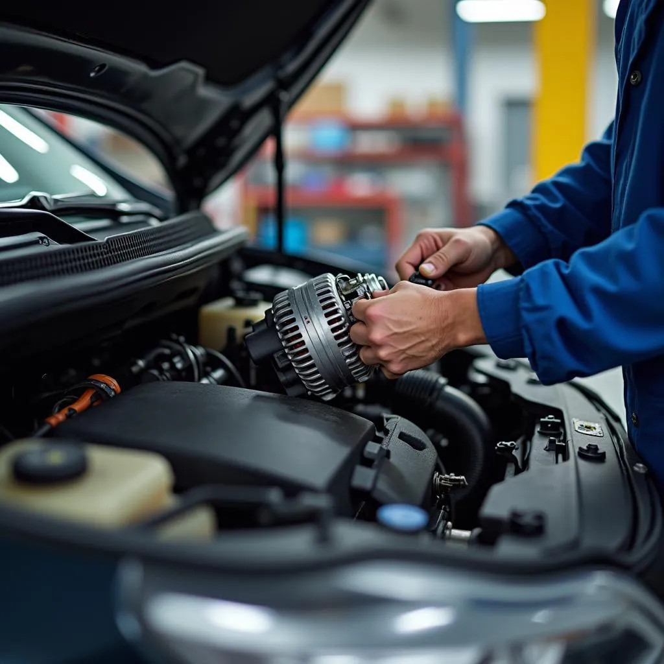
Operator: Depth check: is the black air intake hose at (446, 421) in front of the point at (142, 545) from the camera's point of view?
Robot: no
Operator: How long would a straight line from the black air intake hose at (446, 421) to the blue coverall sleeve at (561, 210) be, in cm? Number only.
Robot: 38
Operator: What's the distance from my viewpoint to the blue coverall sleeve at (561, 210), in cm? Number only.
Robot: 185
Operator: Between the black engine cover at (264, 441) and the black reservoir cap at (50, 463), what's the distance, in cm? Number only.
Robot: 27
